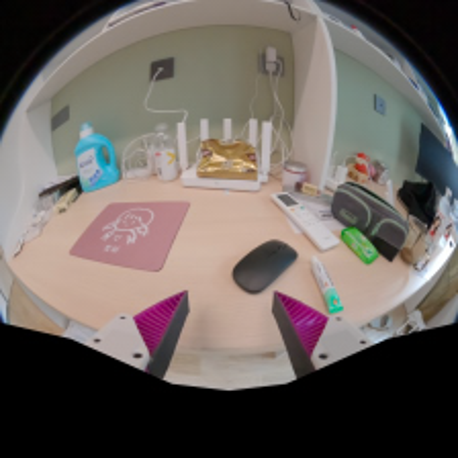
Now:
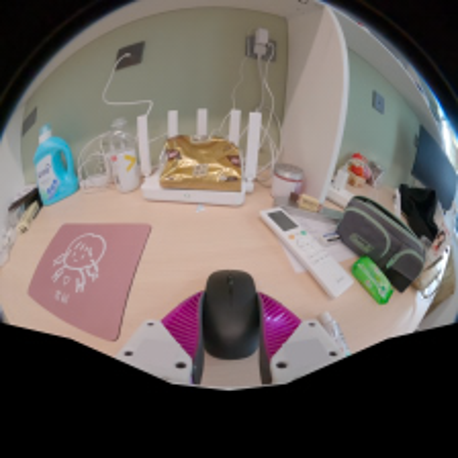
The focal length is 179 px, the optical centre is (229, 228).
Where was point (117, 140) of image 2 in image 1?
[158, 140]
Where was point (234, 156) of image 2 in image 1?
[251, 154]
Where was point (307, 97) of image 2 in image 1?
[309, 106]
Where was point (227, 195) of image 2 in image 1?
[247, 183]
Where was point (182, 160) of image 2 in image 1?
[214, 157]
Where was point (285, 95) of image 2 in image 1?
[293, 104]
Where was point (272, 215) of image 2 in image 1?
[280, 197]
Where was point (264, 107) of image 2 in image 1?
[276, 115]
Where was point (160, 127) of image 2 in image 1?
[193, 132]
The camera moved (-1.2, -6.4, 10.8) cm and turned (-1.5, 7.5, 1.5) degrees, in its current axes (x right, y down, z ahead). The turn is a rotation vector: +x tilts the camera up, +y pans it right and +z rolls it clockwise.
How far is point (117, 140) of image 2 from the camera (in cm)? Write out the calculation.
In image 1: (158, 140)
Lens distortion: too large to triangulate
Depth ~ 30.6 cm
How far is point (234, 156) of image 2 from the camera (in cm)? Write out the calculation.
In image 1: (251, 154)
Lens distortion: too large to triangulate
Depth ~ 29.8 cm
